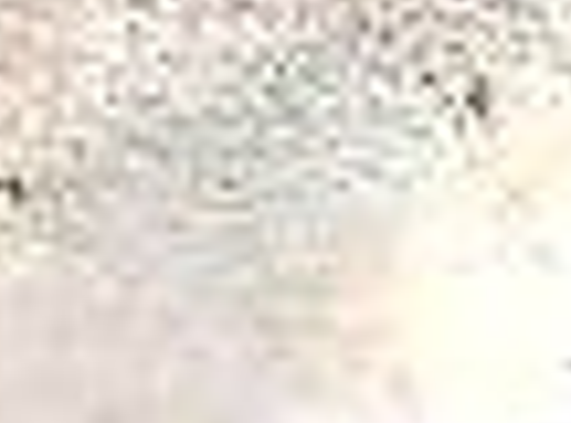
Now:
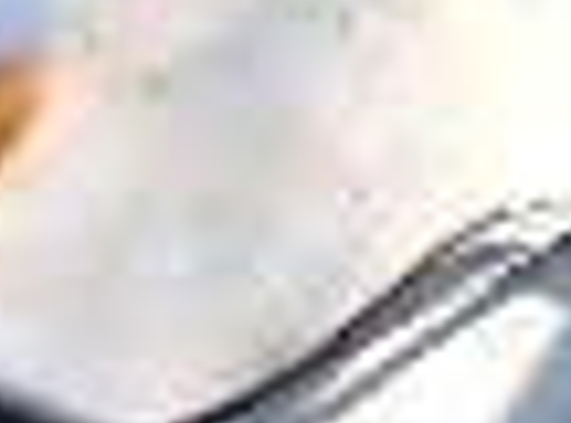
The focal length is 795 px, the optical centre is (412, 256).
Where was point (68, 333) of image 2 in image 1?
out of view
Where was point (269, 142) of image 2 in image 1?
[275, 340]
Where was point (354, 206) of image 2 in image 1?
out of view
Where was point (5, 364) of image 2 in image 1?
out of view
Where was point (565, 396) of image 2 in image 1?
out of view
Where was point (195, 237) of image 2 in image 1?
out of view
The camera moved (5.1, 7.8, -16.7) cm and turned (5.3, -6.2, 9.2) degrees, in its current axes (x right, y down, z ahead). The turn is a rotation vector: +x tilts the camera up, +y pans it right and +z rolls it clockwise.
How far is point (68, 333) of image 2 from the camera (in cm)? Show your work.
In image 1: out of view, so can't triangulate
Estimated depth ≈ 31.4 cm
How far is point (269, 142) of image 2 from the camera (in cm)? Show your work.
In image 1: (275, 340)
Lens distortion: small
Without the rotation = (275, 340) rotated by (-5.3, 6.2, -9.2) degrees = (382, 428)
Disparity in y = 428 - 142 = 286 px
Pixels from centre = 428 - 256 = 172 px
Depth = (focal length × move down - pixels from centre × move ahead) / disparity = (795 × 7.8 - 172 × (-16.7)) / 286 = (6201 - (-2872.4)) / 286 = 9073.4 / 286 = 31.7 cm
